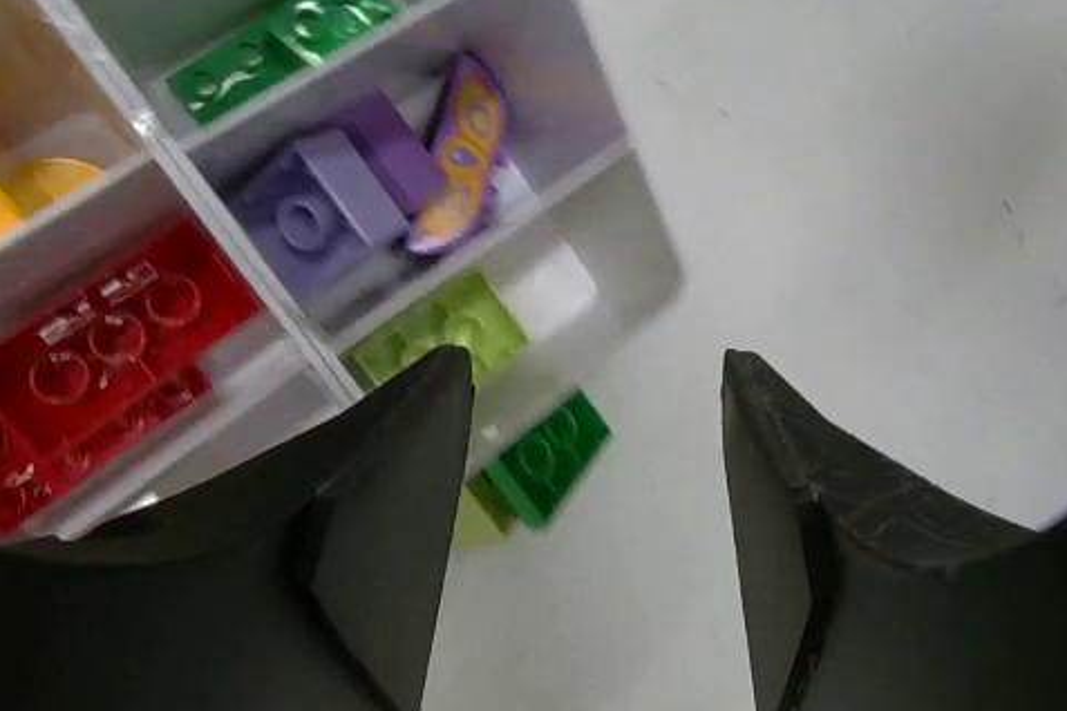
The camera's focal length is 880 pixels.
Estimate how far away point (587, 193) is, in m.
0.27
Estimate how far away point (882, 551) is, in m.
0.06
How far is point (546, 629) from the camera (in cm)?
30.7
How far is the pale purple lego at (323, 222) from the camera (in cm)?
21.7
